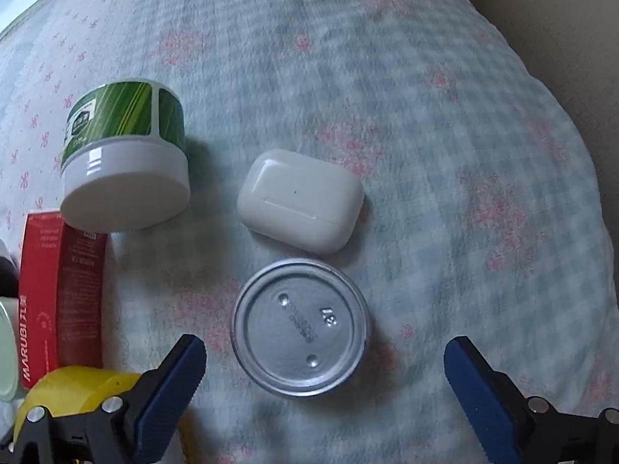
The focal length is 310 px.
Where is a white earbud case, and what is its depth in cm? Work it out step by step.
Location: (301, 200)
Opposite edges: (245, 179), (357, 221)
Span in pixels = √((357 - 245)² + (221 - 179)²) = 120 px
Real span ≈ 5.8 cm
Distance from the camera = focal length × real span / span in pixels = 310 × 5.8 / 120 = 15.0 cm
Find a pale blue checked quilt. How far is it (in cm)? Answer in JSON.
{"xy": [424, 122], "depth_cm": 16.2}
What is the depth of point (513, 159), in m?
0.16
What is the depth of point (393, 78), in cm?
16.8
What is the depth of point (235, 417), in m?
0.14
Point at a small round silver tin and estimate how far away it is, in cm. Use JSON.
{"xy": [301, 327], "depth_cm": 11.1}
